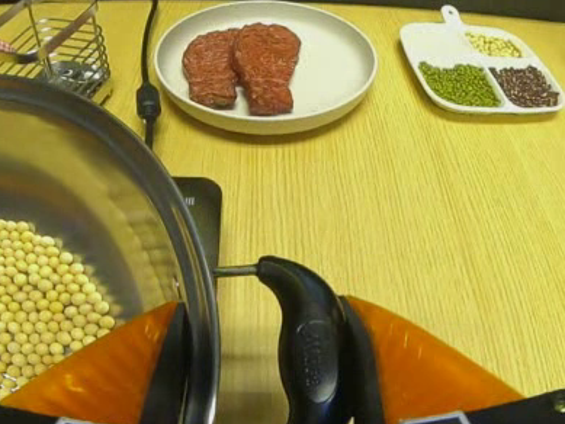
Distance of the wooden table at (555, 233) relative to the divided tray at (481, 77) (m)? Straight line: 0.194 metres.
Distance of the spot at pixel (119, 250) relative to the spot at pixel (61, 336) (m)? Straight line: 0.053 metres.
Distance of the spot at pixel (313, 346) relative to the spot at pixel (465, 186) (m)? Straight line: 0.264 metres.
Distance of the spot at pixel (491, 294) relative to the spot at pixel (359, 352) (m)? Straight line: 0.205 metres.
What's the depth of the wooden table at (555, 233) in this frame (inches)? Estimated at 12.3 inches.
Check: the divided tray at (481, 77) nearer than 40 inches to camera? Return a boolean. True
